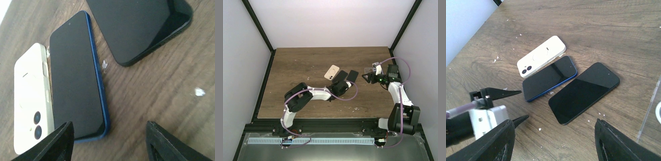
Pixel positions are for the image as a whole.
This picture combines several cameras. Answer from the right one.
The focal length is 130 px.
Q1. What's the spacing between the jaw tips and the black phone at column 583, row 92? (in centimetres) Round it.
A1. 19 centimetres

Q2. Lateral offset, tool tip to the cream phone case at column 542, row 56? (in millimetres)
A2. 37 millimetres to the left

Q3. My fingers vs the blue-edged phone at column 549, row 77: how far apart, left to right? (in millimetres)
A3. 13 millimetres to the left

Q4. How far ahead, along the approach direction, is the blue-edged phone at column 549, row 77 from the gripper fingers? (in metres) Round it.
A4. 0.23 metres

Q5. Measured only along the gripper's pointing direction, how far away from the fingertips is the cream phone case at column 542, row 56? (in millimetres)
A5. 295 millimetres

